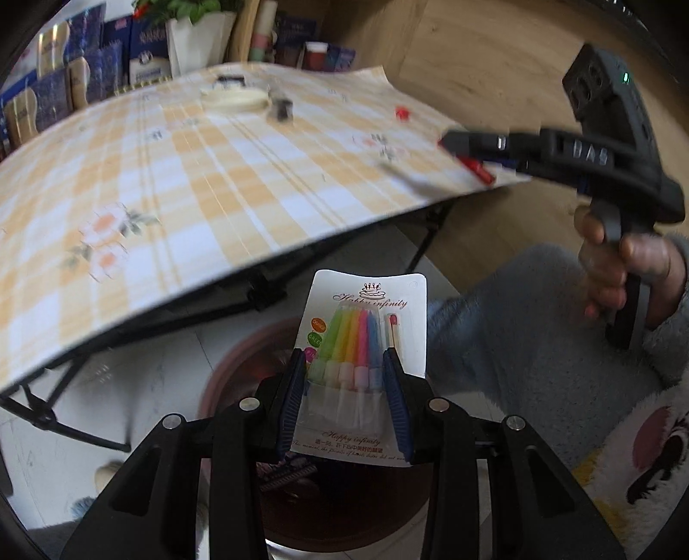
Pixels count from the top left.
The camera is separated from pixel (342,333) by thirteen centimetres.
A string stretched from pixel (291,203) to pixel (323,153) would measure nine centimetres.
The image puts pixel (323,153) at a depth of twenty-two centimetres.
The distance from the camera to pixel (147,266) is eleven centimetres.
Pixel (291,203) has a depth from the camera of seventeen centimetres.
